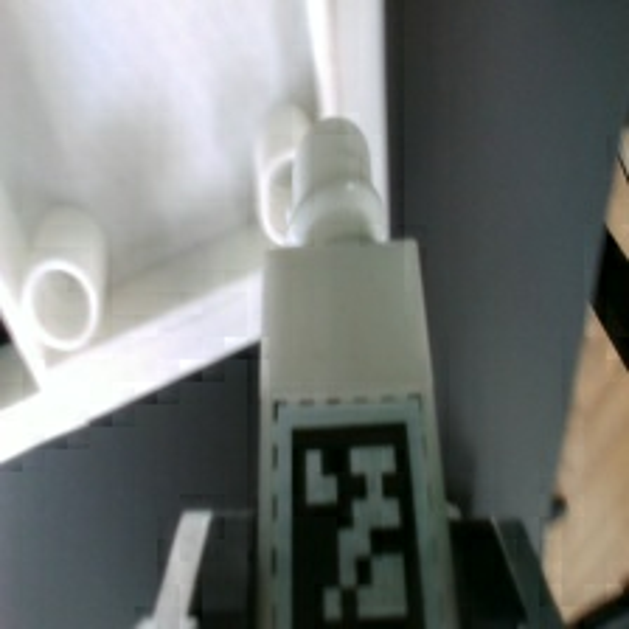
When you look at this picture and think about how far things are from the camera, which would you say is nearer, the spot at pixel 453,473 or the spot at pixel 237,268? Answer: the spot at pixel 237,268
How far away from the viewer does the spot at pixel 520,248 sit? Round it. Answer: 30 cm
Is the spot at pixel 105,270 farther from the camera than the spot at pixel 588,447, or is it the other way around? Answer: the spot at pixel 588,447
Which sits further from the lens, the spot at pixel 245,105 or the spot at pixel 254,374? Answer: the spot at pixel 254,374
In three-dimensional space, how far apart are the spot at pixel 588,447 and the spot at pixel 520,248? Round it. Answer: 174 cm
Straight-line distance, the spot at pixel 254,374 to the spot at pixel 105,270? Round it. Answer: 10 cm
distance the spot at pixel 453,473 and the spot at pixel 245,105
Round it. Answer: 27 cm
